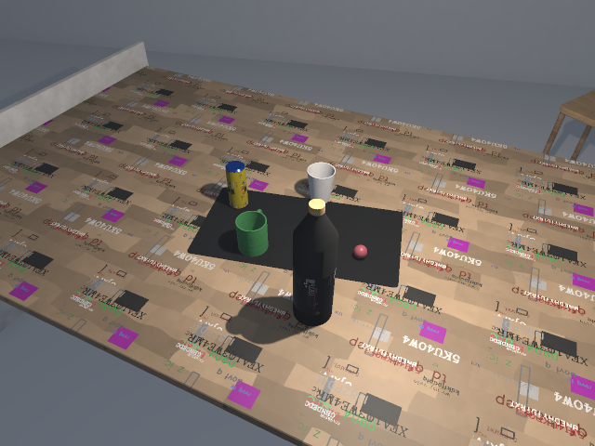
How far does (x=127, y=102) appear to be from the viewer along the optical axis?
1.75 metres

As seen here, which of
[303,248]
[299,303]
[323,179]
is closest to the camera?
[303,248]

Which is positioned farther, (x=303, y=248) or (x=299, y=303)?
(x=299, y=303)

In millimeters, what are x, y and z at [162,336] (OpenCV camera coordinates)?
(-289, 243, 955)

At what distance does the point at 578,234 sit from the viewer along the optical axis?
119.8cm

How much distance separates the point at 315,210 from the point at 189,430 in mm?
1022

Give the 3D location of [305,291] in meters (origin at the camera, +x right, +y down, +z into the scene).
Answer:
(0.016, 0.138, 0.902)

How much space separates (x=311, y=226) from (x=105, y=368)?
1.18 meters

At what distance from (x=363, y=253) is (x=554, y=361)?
1.514ft

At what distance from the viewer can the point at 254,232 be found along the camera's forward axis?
42.40 inches

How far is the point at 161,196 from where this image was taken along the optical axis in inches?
51.61

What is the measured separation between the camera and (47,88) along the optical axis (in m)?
1.60

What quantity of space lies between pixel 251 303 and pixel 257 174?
0.50 metres

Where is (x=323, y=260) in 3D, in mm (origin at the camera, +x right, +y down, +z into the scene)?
(48, 71, 839)

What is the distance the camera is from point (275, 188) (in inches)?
52.88

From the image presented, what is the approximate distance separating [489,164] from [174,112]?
1.13m

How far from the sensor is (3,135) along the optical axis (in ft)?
4.91

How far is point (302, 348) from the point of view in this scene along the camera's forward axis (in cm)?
93.5

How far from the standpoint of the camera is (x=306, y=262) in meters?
0.84

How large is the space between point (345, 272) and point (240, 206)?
366 millimetres

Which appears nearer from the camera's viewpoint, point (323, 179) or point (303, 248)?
point (303, 248)

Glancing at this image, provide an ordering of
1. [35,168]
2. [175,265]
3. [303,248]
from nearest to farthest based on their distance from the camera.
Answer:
[303,248] → [175,265] → [35,168]

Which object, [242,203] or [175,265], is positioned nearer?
[175,265]
